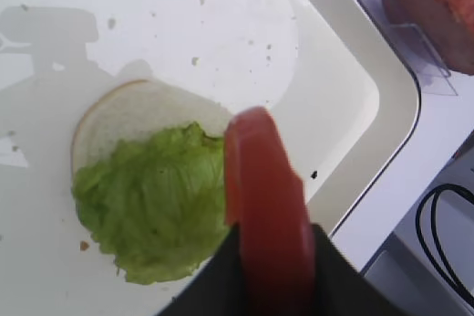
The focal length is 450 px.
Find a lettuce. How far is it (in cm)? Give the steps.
Position in the image: (150, 202)
Opposite edges: (142, 142), (173, 279)
Size in the image = √((173 − 142)² + (279 − 142)²) = 140 px
Real size ≈ 6.6 cm
Depth = focal length × real size ÷ size in the image = 450 × 6.6 ÷ 140 = 21.2 cm
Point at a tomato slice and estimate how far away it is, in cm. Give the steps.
Position in the image: (264, 190)
Opposite edges: (239, 253), (312, 241)
Size in the image = √((312 − 239)² + (253 − 241)²) = 74 px
Real size ≈ 1.7 cm
Depth = focal length × real size ÷ size in the image = 450 × 1.7 ÷ 74 = 10.3 cm
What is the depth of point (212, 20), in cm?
21.6
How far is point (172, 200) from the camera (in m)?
0.20
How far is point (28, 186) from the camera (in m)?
0.20
